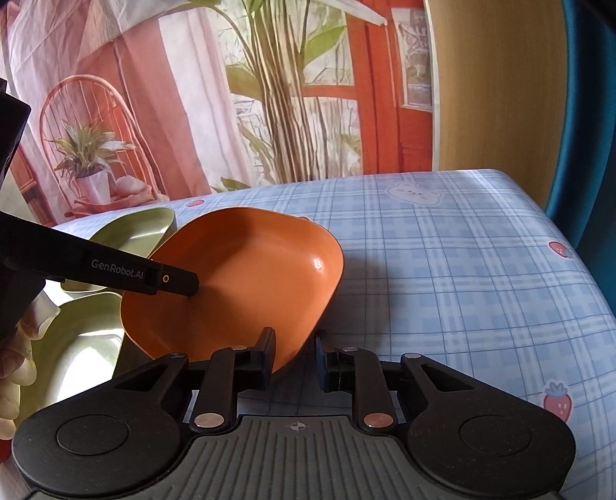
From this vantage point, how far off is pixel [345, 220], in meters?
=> 0.285
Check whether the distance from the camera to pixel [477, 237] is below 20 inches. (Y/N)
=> Y
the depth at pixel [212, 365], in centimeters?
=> 8.2
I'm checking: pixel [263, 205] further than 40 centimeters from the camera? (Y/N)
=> N
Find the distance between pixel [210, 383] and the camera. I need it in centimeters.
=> 7.1
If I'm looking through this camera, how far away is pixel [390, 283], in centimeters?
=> 20.8
